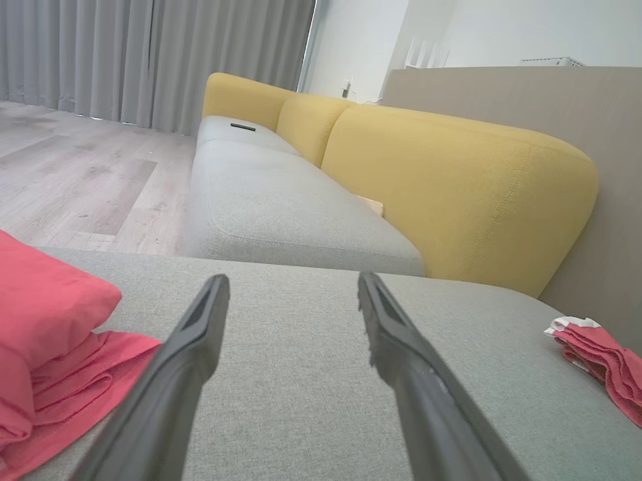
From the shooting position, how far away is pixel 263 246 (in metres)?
0.662

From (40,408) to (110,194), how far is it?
5.036 ft

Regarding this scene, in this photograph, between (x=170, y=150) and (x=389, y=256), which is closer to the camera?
(x=389, y=256)

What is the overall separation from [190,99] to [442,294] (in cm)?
346.4

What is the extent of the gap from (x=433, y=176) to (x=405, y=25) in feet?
4.193

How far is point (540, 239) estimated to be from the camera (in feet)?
2.632

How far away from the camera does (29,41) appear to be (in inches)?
102.45

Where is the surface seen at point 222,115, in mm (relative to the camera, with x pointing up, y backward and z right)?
(1035, -2672, -814)

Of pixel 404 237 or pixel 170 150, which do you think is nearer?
pixel 404 237

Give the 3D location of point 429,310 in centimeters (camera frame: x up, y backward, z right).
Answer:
(-9.9, -46.6, 15.0)

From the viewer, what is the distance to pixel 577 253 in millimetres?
872

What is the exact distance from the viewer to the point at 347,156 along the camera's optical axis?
1.463 meters

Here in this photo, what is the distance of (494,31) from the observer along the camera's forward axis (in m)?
1.563

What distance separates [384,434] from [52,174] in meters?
1.896

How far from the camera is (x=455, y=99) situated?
1376mm

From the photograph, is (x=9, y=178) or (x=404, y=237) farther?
(x=9, y=178)

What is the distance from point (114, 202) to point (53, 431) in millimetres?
1464

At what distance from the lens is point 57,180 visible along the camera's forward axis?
4.732ft

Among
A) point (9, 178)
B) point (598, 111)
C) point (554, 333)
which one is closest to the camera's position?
point (554, 333)

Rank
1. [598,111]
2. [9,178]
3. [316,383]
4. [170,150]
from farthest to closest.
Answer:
[170,150], [9,178], [598,111], [316,383]

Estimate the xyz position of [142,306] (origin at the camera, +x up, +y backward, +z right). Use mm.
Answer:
(-65, -306, -177)

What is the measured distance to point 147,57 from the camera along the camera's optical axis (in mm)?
2978

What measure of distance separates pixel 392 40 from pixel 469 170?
1377 millimetres
